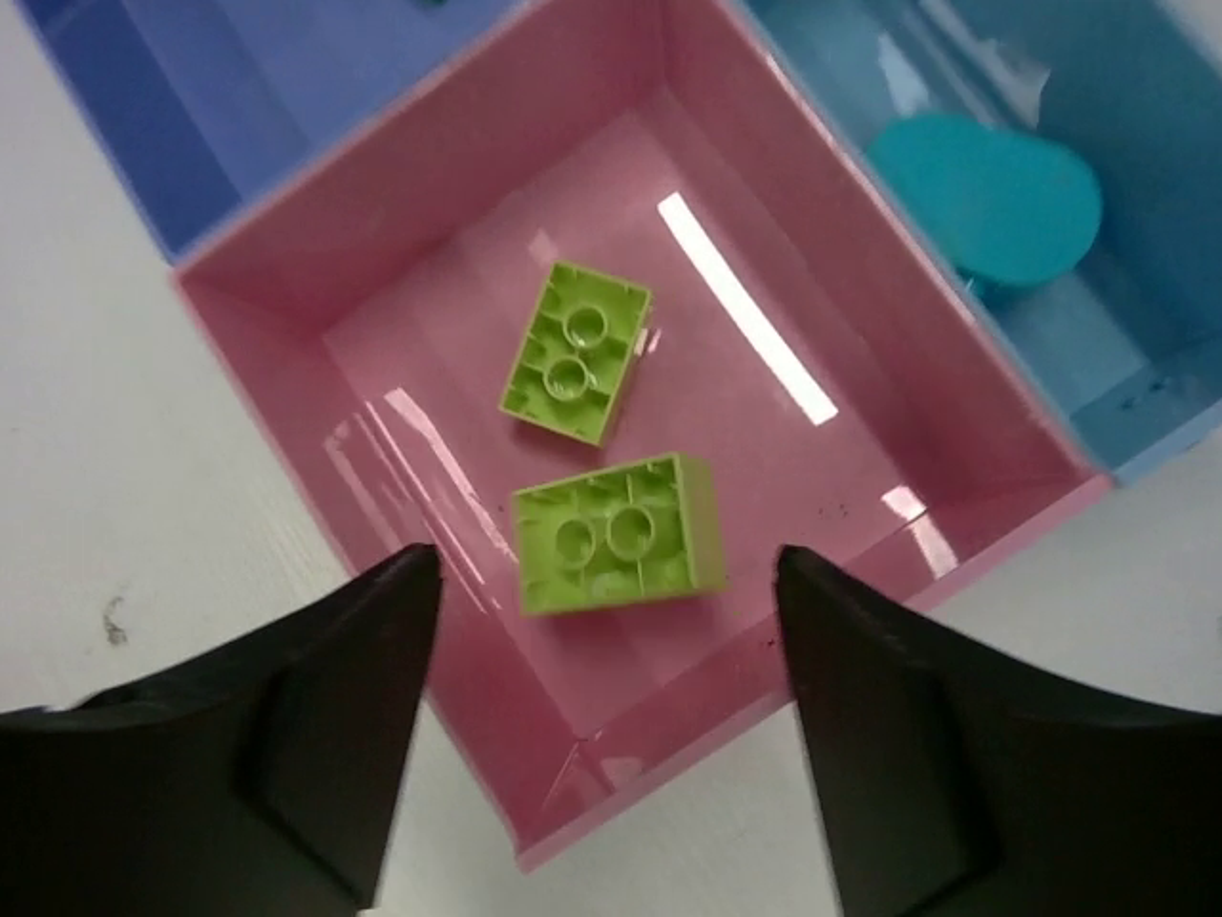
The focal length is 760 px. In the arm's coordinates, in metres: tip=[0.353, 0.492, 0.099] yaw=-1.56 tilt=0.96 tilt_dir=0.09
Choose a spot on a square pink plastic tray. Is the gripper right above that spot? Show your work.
Square pink plastic tray: at (382, 211)
Going straight down, the gripper lands at: (629, 553)
Error right in the image: about -0.067 m
Error up in the image: about 0.095 m
Image right, in the arm's axes = (cos(yaw), sin(yaw)) = (cos(-1.56), sin(-1.56)) = (0.011, -1.000)
Image up, in the arm's axes = (-sin(yaw), cos(yaw)) = (1.000, 0.011)
Move = error right * image right + error up * image up = -0.067 * (0.011, -1.000) + 0.095 * (1.000, 0.011) = (0.094, 0.068) m
Target = tip + move = (0.353, 0.492) + (0.094, 0.068) = (0.447, 0.560) m
Distance to move = sqrt(0.094^2 + 0.068^2) = 0.116 m
Lined up (within 0.02 m)? 0.116 >= 0.02, so no
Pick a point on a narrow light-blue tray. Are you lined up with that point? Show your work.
Narrow light-blue tray: at (1146, 383)
Going straight down, the gripper lands at: (629, 553)
Error right in the image: about 0.138 m
Error up in the image: about 0.045 m
Image right, in the arm's axes = (cos(yaw), sin(yaw)) = (cos(-1.56), sin(-1.56)) = (0.011, -1.000)
Image up, in the arm's axes = (-sin(yaw), cos(yaw)) = (1.000, 0.011)
Move = error right * image right + error up * image up = 0.138 * (0.011, -1.000) + 0.045 * (1.000, 0.011) = (0.047, -0.138) m
Target = tip + move = (0.353, 0.492) + (0.047, -0.138) = (0.400, 0.354) m
Distance to move = sqrt(0.047^2 + (-0.138)^2) = 0.146 m
Lined up (within 0.02 m)? 0.146 >= 0.02, so no
